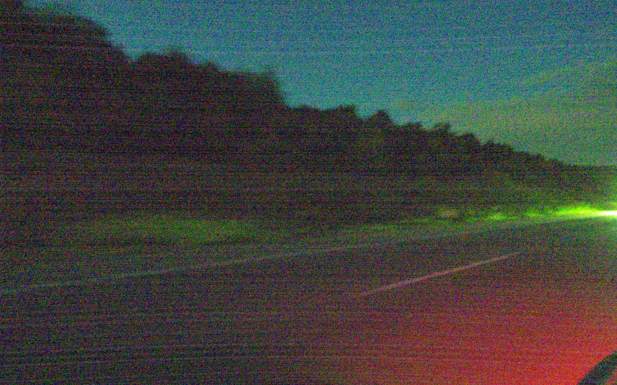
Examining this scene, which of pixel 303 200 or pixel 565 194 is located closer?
pixel 303 200

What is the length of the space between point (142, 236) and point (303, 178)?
1234 cm

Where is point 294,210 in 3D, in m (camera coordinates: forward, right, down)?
(18.36, -0.70, 0.84)

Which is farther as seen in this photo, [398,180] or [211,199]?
[398,180]

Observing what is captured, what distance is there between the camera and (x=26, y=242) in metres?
9.90

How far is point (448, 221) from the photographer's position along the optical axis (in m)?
21.5

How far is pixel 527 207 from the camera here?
32.8 metres

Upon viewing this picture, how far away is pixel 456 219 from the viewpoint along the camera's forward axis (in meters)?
23.3

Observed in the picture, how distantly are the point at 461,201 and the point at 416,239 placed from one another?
20124mm

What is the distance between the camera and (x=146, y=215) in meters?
13.0

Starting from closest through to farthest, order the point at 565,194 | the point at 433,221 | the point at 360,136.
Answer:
the point at 433,221 → the point at 360,136 → the point at 565,194

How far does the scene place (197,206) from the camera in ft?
48.9

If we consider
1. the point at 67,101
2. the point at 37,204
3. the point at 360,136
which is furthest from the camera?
the point at 360,136

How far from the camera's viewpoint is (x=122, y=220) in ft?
38.2

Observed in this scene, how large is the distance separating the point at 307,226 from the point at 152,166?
767 cm

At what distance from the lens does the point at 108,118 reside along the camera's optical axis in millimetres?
18688

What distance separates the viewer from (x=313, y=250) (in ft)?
34.3

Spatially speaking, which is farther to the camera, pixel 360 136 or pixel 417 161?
pixel 417 161

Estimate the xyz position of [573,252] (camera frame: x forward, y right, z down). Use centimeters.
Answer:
(1012, 709, 156)

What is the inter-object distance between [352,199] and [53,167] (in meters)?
15.2

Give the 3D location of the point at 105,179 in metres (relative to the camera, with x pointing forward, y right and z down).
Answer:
(14.26, -7.96, -0.50)

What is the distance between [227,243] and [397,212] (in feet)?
43.2

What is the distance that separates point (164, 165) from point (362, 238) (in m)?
10.1
